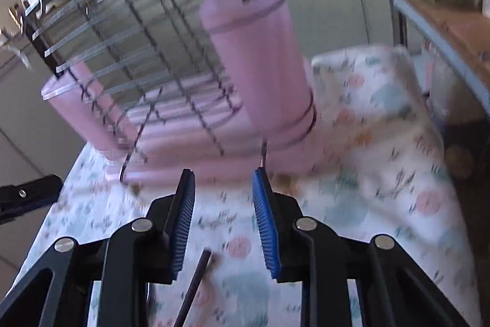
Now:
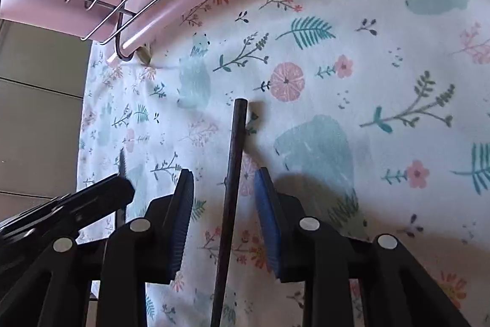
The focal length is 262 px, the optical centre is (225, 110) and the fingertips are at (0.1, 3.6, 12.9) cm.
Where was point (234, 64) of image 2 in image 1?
[208, 226]
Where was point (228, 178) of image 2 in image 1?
[187, 292]
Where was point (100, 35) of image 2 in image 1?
[109, 155]
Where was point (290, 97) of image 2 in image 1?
[239, 256]
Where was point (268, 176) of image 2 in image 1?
[217, 295]
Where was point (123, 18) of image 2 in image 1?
[132, 154]
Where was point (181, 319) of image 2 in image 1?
out of view
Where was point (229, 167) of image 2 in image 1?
[189, 287]
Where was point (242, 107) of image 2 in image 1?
[207, 254]
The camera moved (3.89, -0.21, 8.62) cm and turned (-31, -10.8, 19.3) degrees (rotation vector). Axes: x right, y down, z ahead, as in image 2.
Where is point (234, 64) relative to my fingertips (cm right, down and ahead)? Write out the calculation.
Same point in image 1: (208, 226)
Lens distortion: small
With the camera's turn undone = (208, 226) rotated by (31, 10.8, -19.3) degrees = (271, 71)
Disparity in x = 271 - 234 = 37 px
Pixels from centre = 271 - 225 = 46 px
Depth = (focal length * move right - pixels from centre * move ahead) / disparity = (262 * 3.89 - 46 * 8.62) / 37 = (1019.18 - 396.52) / 37 = 622.66 / 37 = 16.8 cm
Right of the camera = (x - centre x) * depth / focal length = (234 - 225) * 16.8 / 262 = 0.6 cm
Down from the camera = (y - centre y) * depth / focal length = (64 - 110) * 16.8 / 262 = -2.9 cm
From the fingertips = (right, down, depth) - fingertips = (0.6, -2.9, 16.8) - (0.1, 3.6, 12.9) = (0.5, -6.5, 3.9) cm
Between the fingers? no
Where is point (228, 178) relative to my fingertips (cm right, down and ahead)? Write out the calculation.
Same point in image 1: (187, 292)
Lens distortion: too large to triangulate
Depth ~ 14.0 cm
Right of the camera = (x - centre x) * depth / focal length = (228 - 225) * 14.0 / 262 = 0.2 cm
Down from the camera = (y - centre y) * depth / focal length = (178 - 110) * 14.0 / 262 = 3.6 cm
From the fingertips = (right, down, depth) - fingertips = (0.2, 3.6, 14.0) - (0.1, 3.6, 12.9) = (0.1, 0.0, 1.1) cm
Between the fingers? maybe
